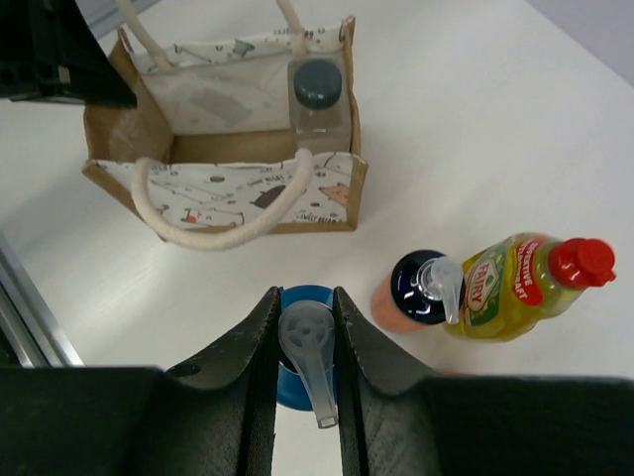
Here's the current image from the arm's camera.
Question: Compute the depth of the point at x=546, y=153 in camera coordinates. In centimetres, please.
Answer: 45.8 cm

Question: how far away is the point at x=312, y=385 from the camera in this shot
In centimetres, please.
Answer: 13.0 cm

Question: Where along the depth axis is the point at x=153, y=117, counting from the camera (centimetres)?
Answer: 39.0 cm

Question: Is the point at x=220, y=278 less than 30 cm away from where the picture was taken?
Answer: no

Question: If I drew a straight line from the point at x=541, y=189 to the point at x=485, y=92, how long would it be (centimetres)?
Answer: 14.0 cm

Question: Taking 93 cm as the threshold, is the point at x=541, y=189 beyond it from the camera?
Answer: no

